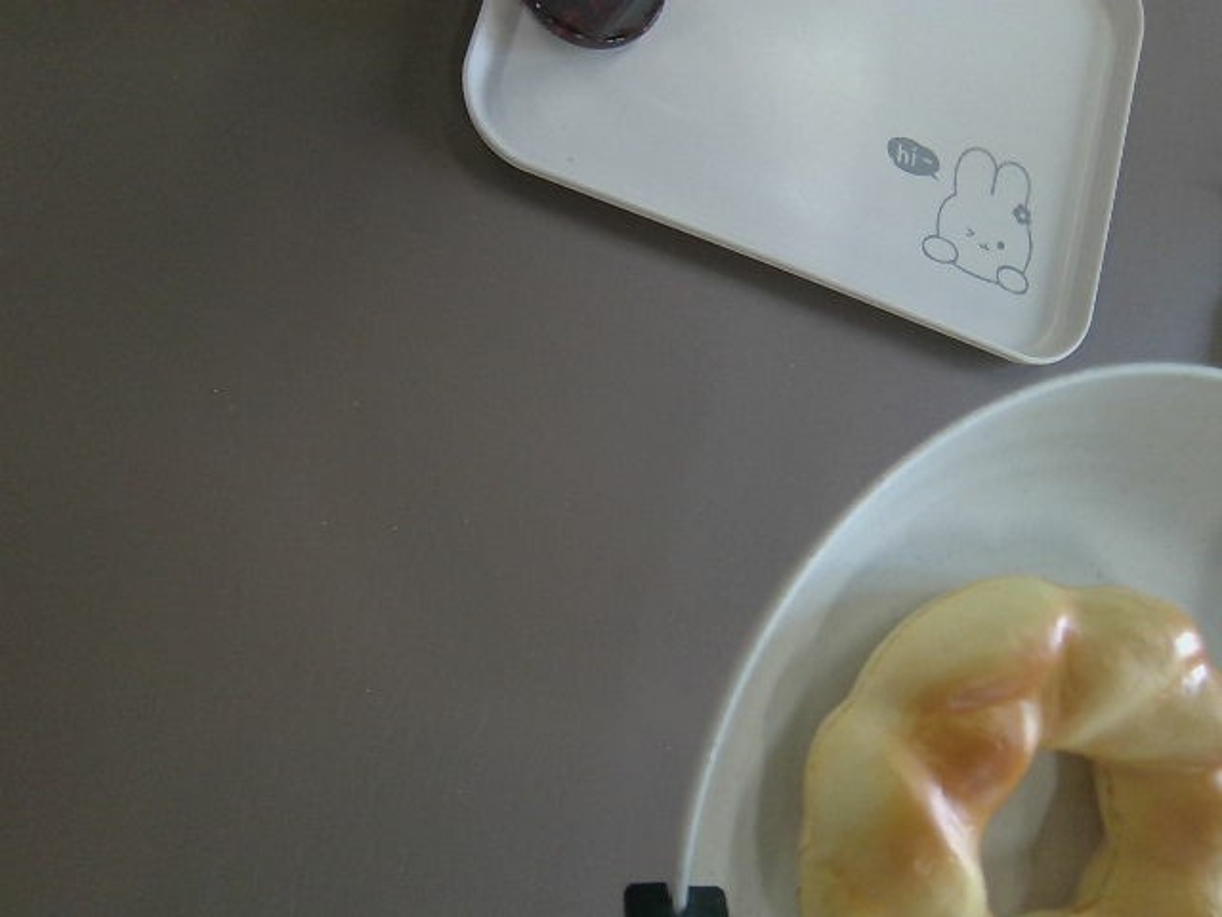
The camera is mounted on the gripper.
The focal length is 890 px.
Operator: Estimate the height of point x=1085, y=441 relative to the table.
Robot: Roughly 20.6 centimetres
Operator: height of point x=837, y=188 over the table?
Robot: Roughly 0.0 centimetres
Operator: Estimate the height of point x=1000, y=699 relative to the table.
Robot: Roughly 21.0 centimetres
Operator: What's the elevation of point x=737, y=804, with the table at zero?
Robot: Roughly 19.8 centimetres
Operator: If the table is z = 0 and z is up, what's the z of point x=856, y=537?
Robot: Roughly 20.3 centimetres
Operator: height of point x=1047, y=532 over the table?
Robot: Roughly 19.9 centimetres
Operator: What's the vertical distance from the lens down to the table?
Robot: Roughly 34.2 centimetres
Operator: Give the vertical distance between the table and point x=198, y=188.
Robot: Roughly 0.0 centimetres
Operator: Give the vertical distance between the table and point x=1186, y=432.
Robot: Roughly 20.8 centimetres
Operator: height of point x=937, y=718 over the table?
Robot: Roughly 20.6 centimetres
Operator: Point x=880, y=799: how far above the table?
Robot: Roughly 20.5 centimetres
